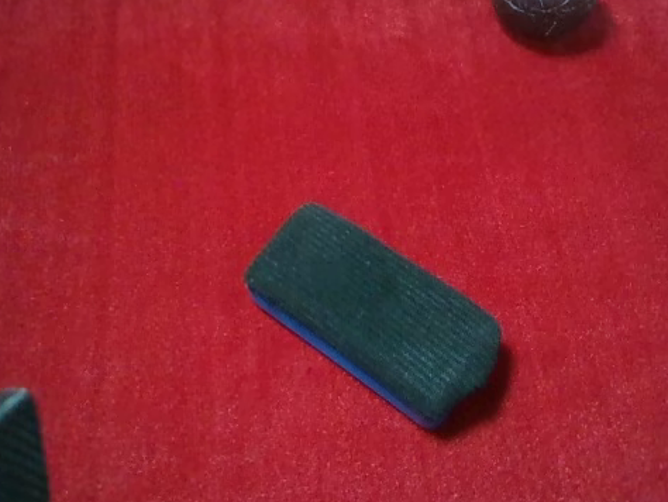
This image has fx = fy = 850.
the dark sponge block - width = 6 centimeters
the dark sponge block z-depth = 37 centimeters
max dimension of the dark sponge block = 12 centimeters
